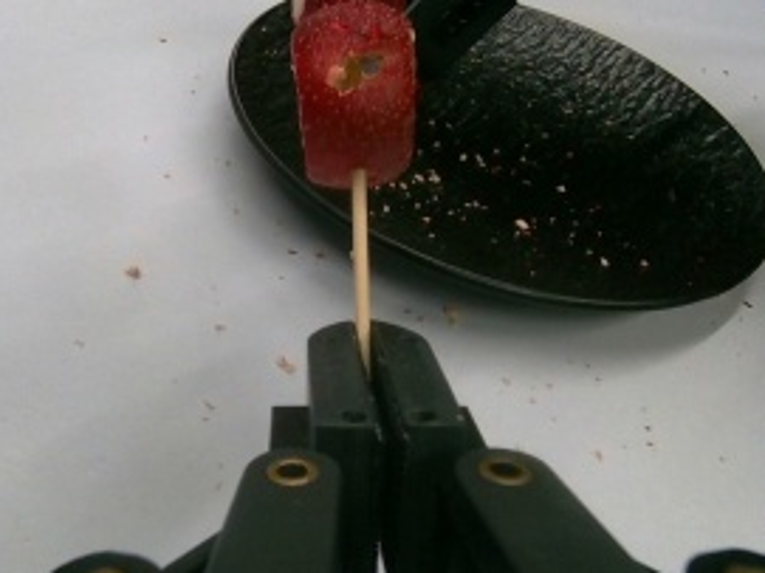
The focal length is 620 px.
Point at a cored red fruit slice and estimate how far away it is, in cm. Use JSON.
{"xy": [351, 38], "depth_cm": 8.8}
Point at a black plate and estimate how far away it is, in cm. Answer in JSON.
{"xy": [582, 193], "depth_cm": 22.9}
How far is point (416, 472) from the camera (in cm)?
7.6
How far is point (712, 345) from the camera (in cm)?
20.1
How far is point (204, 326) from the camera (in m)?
0.17
